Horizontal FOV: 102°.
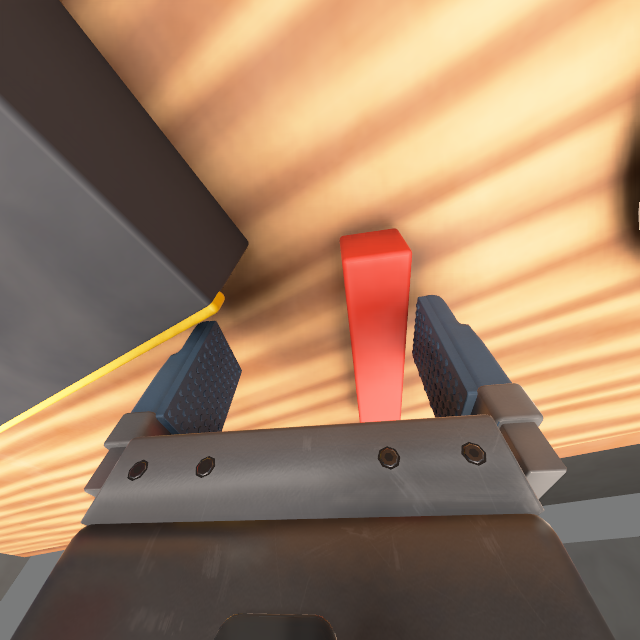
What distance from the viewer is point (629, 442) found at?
0.241m

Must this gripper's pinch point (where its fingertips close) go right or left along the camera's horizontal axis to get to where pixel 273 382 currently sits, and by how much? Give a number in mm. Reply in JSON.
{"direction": "left", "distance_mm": 35}

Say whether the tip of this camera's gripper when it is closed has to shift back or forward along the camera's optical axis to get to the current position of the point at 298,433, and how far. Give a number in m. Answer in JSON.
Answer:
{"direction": "back", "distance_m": 0.067}

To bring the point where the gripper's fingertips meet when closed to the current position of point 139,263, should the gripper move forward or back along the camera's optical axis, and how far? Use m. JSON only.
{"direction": "back", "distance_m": 0.056}

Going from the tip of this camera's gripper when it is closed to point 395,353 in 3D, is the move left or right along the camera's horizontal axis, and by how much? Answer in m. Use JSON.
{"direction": "right", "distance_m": 0.040}

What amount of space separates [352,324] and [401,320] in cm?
2.3

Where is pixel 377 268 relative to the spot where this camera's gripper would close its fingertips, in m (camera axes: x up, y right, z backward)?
(0.030, 0.024, 0.027)

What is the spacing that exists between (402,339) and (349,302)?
0.036 metres

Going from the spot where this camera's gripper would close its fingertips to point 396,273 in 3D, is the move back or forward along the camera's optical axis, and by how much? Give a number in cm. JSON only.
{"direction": "back", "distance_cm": 2.6}

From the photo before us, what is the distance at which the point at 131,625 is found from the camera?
1.64 inches

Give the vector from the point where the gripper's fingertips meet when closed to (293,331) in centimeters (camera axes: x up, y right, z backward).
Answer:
(0.2, -1.6, -3.2)

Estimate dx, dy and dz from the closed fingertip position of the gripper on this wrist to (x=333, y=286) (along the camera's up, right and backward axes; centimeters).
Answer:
(2.8, 0.8, -1.1)

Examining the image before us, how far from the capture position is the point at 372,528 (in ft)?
0.154

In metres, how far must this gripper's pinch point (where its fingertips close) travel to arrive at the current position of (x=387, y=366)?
0.042

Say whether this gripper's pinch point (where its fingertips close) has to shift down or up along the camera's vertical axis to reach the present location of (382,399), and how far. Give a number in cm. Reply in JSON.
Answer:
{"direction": "down", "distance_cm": 4.0}

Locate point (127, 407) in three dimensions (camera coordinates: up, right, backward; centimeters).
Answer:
(-7.5, -16.5, -21.9)

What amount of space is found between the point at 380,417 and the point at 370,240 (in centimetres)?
11.8

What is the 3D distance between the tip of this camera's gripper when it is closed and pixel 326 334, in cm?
3.3

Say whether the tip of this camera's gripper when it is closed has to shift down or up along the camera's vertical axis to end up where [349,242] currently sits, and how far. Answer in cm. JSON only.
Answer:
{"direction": "up", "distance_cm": 4.4}

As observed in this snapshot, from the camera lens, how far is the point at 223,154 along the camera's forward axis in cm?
10.4
